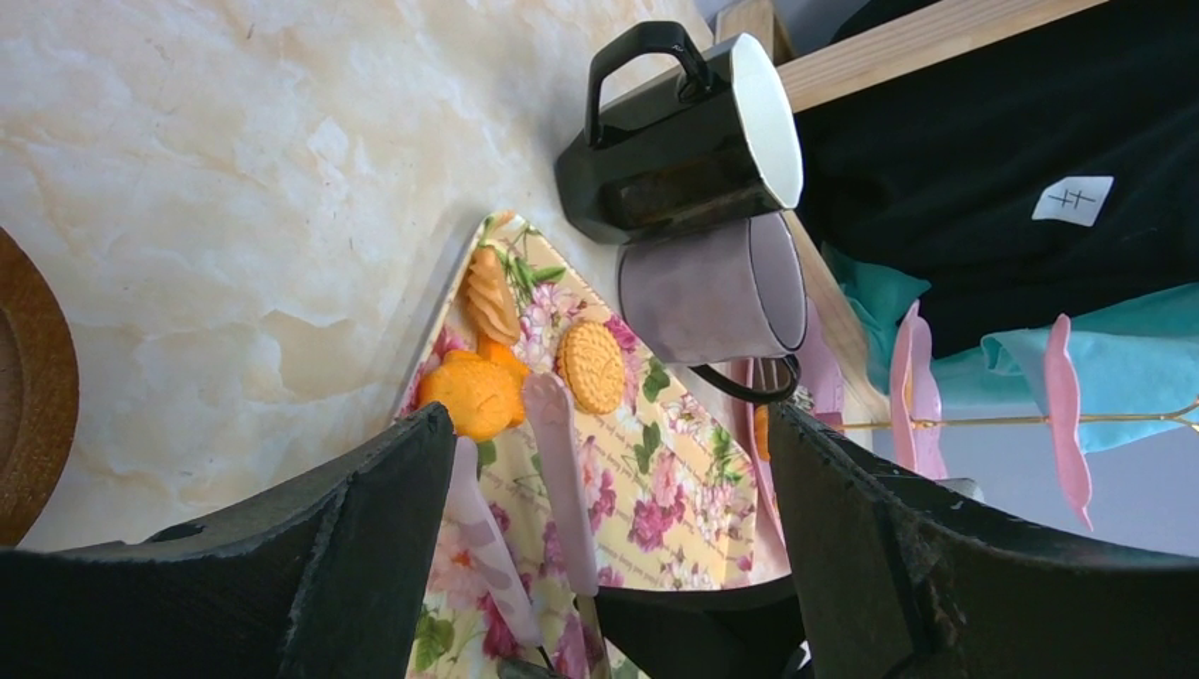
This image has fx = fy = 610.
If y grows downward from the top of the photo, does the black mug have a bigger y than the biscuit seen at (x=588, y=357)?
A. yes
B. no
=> B. no
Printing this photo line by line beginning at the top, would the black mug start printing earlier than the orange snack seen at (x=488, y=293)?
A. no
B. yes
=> B. yes
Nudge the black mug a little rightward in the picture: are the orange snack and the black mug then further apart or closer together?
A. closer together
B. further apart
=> B. further apart
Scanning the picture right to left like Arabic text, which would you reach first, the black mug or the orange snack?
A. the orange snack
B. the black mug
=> B. the black mug
